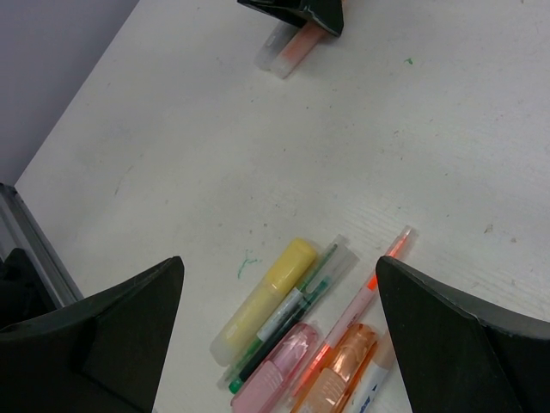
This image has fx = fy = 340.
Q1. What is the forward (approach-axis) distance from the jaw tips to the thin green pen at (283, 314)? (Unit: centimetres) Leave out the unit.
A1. 2.3

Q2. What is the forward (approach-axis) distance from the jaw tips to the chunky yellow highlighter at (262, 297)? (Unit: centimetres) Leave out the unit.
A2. 3.5

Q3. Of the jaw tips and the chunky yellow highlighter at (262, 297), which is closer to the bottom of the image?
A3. The chunky yellow highlighter at (262, 297)

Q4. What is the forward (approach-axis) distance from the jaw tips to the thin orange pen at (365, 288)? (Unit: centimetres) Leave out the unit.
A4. 2.9

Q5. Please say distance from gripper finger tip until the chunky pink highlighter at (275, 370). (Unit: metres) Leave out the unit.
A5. 0.133

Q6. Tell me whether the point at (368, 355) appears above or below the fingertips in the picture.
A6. Below

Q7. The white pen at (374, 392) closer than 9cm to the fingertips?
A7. No

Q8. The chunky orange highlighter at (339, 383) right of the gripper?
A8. Yes

